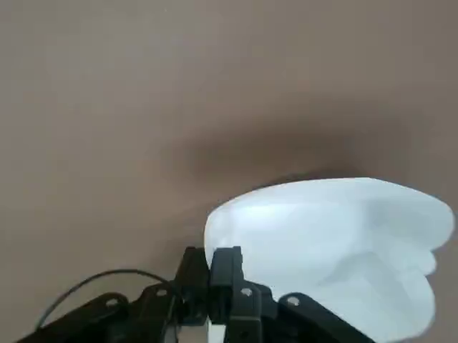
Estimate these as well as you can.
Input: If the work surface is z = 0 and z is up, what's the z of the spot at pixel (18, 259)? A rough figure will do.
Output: 0 centimeters
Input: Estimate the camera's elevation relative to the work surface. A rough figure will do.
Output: 17 centimeters
